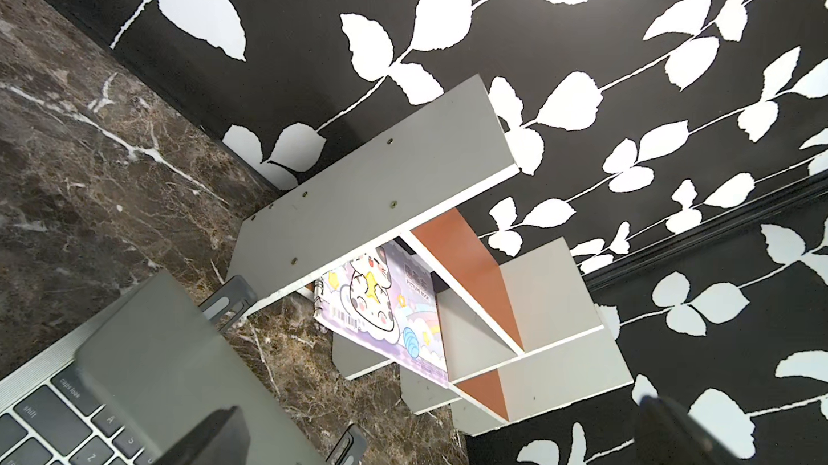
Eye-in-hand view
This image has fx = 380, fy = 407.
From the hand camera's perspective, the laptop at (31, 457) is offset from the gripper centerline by 13.8cm down.
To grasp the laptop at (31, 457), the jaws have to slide left.
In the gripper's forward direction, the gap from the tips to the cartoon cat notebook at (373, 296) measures 32.3cm.
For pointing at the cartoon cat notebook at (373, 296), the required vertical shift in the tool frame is down.
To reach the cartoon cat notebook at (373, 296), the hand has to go left.
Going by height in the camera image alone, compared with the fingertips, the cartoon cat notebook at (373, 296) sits higher.
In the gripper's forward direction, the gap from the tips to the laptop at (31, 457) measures 7.7cm.
